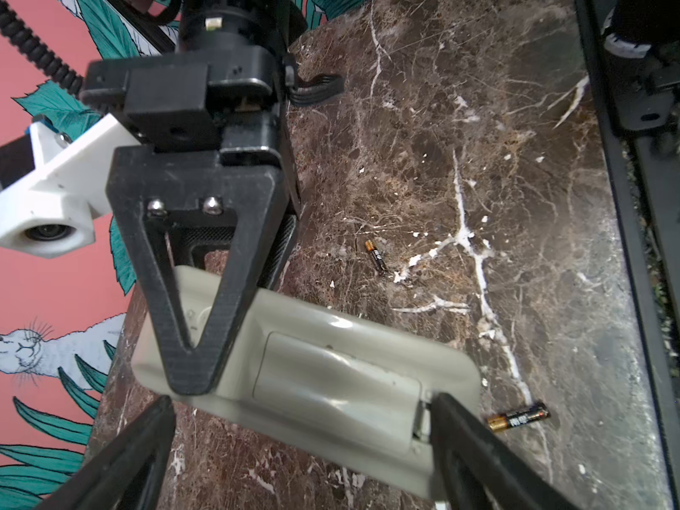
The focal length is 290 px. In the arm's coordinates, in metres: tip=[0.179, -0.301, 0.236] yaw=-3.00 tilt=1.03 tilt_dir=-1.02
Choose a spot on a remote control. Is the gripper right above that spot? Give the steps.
Remote control: pixel (342, 371)
Spot straight below the gripper: (308, 410)
Offset right in the image: about 0.012 m
Offset up in the image: about 0.011 m
Image right, in the arm's axes = (cos(yaw), sin(yaw)) = (cos(-3.00), sin(-3.00)) = (-0.990, -0.141)
Image up, in the arm's axes = (-sin(yaw), cos(yaw)) = (0.141, -0.990)
Move = offset right * image right + offset up * image up = 0.012 * (-0.990, -0.141) + 0.011 * (0.141, -0.990) = (-0.010, -0.013) m
New position = tip + move = (0.179, -0.301) + (-0.010, -0.013) = (0.169, -0.314) m
Length of the move = sqrt((-0.010)^2 + (-0.013)^2) = 0.016 m
Lined up (within 0.02 m)? 0.016 < 0.02, so yes
